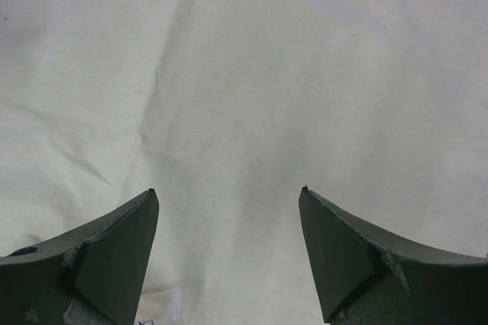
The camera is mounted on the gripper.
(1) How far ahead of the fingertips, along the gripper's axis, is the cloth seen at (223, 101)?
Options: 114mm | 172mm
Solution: 114mm
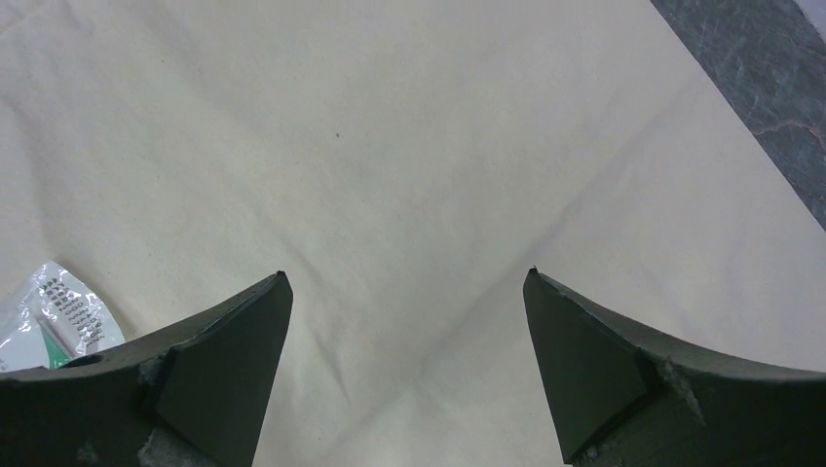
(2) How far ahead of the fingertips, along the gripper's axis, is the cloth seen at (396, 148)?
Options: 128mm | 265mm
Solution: 128mm
